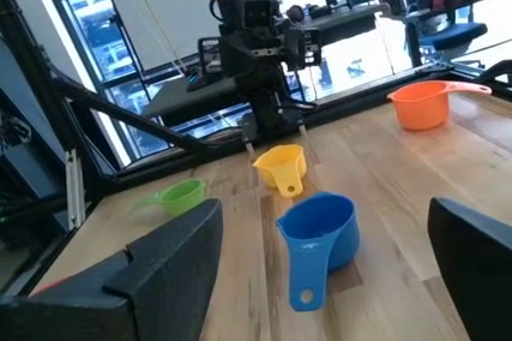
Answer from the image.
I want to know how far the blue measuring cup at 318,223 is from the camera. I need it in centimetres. 41.2 cm
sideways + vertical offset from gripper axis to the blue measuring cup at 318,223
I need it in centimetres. right by 1.5 cm, down by 16.4 cm
